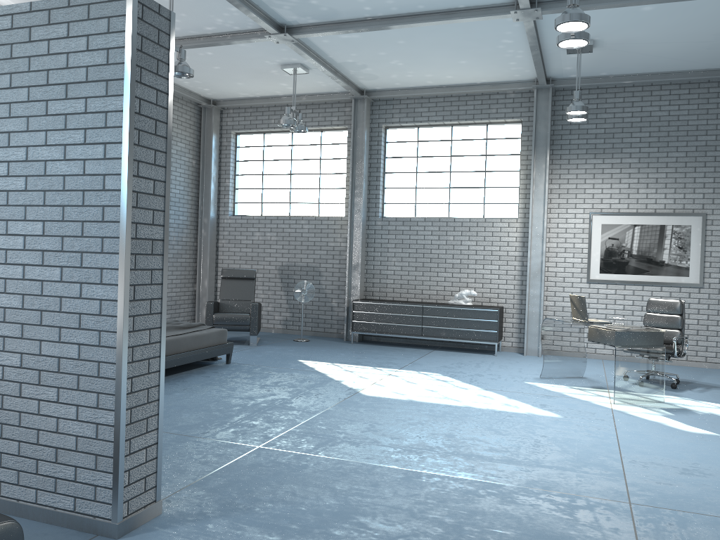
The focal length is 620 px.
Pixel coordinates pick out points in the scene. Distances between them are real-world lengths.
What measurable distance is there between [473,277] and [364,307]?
1.74 m

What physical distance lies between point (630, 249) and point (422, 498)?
259 inches

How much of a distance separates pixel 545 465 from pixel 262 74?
7145 mm

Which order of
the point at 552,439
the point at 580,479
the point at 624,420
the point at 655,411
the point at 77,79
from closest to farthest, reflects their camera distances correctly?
the point at 77,79
the point at 580,479
the point at 552,439
the point at 624,420
the point at 655,411

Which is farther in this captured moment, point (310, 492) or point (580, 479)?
point (580, 479)

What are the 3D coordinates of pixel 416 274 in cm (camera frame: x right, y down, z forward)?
(90, 7, 988)

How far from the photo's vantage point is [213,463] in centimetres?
392

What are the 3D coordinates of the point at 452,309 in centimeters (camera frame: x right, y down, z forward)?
(136, 57, 916)

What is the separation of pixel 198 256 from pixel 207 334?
4060 millimetres

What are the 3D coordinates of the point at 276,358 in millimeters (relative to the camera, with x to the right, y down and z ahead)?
(-1070, 1142, 8005)

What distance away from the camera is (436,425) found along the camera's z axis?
5.01m

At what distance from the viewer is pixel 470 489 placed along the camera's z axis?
11.9 ft

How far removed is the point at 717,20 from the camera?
21.9 ft

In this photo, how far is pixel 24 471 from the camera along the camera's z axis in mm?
3033

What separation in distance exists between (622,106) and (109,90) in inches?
310

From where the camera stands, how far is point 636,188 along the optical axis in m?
8.79

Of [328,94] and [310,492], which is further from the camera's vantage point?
[328,94]

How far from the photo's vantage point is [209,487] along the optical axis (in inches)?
138

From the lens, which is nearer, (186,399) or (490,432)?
(490,432)

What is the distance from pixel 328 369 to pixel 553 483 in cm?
392

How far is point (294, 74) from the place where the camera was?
347 inches

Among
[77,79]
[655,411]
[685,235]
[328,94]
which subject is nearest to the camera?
[77,79]

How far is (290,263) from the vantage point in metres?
10.6
